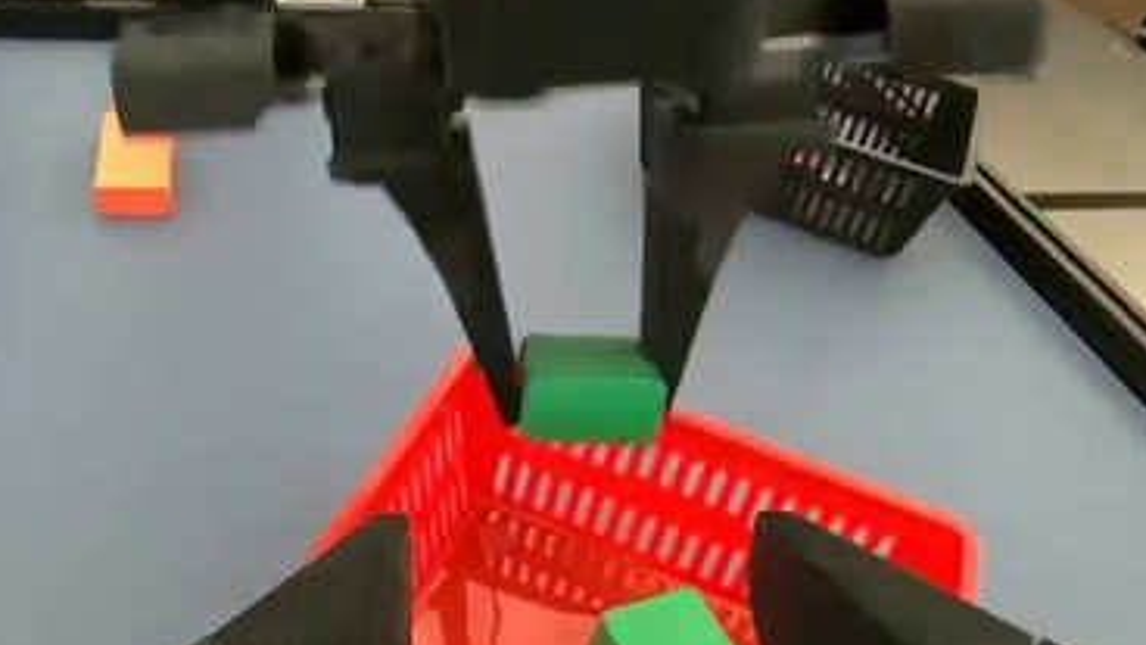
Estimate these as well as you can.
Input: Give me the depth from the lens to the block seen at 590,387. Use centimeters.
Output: It's roughly 23.2 cm from the lens.
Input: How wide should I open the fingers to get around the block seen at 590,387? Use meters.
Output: My estimate is 0.034 m.
